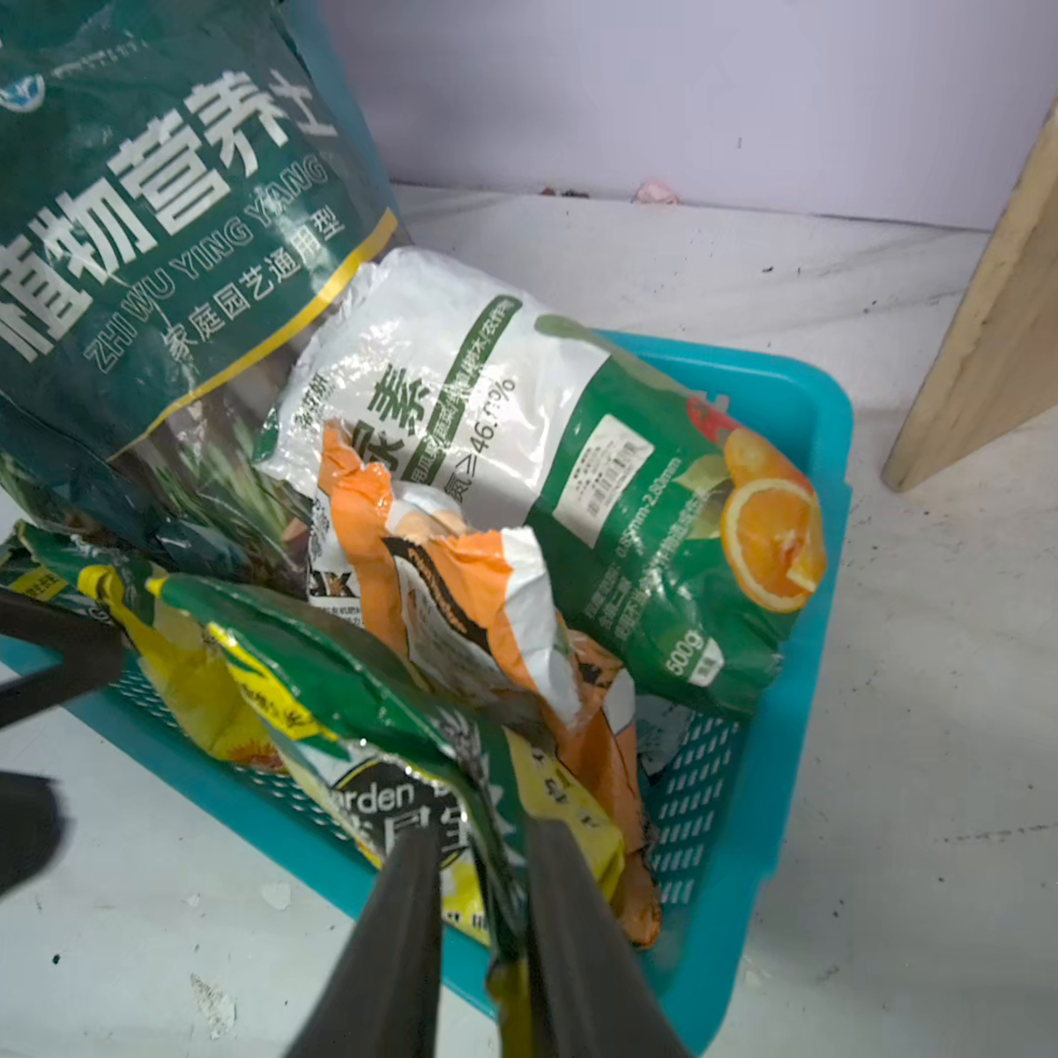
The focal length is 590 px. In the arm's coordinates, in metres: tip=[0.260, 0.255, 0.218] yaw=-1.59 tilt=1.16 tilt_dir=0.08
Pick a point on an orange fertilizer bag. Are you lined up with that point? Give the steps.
Orange fertilizer bag: at (455, 589)
Going straight down, the gripper lands at: (587, 968)
Gap right in the image: about -0.009 m
Gap up in the image: about 0.055 m
Image right, in the arm's axes = (cos(yaw), sin(yaw)) = (cos(-1.59), sin(-1.59)) = (-0.019, -1.000)
Image up, in the arm's axes = (-sin(yaw), cos(yaw)) = (1.000, -0.019)
Move = gap right * image right + gap up * image up = -0.009 * (-0.019, -1.000) + 0.055 * (1.000, -0.019) = (0.055, 0.008) m
New position = tip + move = (0.260, 0.255) + (0.055, 0.008) = (0.315, 0.263) m
Length of the move = sqrt(0.055^2 + 0.008^2) = 0.056 m
Lined up (within 0.02 m)? 0.056 >= 0.02, so no
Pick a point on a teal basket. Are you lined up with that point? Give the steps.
Teal basket: at (719, 799)
Going straight down, the gripper lands at: (587, 968)
Gap right in the image: about 0.054 m
Gap up in the image: about 0.036 m
Image right, in the arm's axes = (cos(yaw), sin(yaw)) = (cos(-1.59), sin(-1.59)) = (-0.019, -1.000)
Image up, in the arm's axes = (-sin(yaw), cos(yaw)) = (1.000, -0.019)
Move = gap right * image right + gap up * image up = 0.054 * (-0.019, -1.000) + 0.036 * (1.000, -0.019) = (0.035, -0.055) m
New position = tip + move = (0.260, 0.255) + (0.035, -0.055) = (0.295, 0.200) m
Length of the move = sqrt(0.035^2 + (-0.055)^2) = 0.065 m
Lined up (within 0.02 m)? 0.065 >= 0.02, so no
